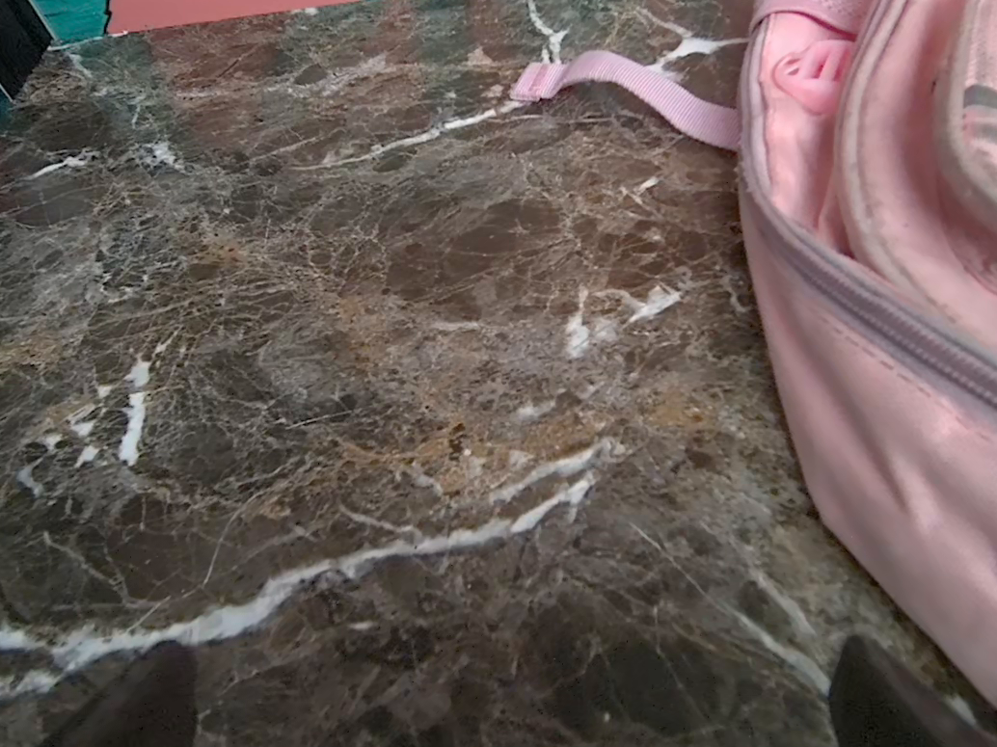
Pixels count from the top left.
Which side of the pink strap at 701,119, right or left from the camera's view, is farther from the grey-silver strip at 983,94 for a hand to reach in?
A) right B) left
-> B
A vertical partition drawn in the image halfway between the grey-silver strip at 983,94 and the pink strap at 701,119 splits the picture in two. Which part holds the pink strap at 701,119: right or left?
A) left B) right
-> A
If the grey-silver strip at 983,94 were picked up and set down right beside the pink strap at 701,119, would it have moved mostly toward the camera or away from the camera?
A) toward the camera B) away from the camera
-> B
